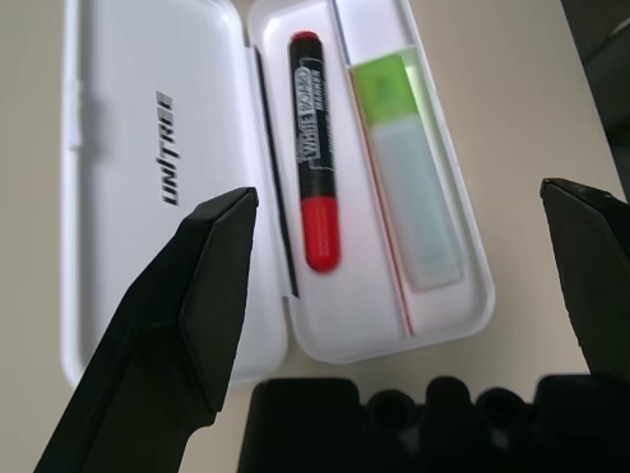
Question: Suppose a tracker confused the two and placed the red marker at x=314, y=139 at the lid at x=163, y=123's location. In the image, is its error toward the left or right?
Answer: Left.

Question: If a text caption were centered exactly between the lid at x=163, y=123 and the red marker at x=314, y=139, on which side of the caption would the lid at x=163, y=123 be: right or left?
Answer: Left.

